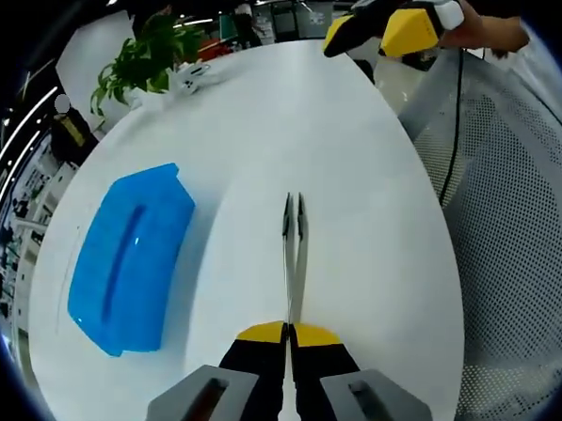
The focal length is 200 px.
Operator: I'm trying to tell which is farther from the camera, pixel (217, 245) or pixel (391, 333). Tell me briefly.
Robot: Farther: pixel (217, 245)
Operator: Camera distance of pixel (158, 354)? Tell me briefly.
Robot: Somewhere near 11.2 cm.
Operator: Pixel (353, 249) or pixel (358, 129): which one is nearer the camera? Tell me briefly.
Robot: Pixel (353, 249).
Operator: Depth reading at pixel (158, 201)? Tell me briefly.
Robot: I'd say 20.4 cm.
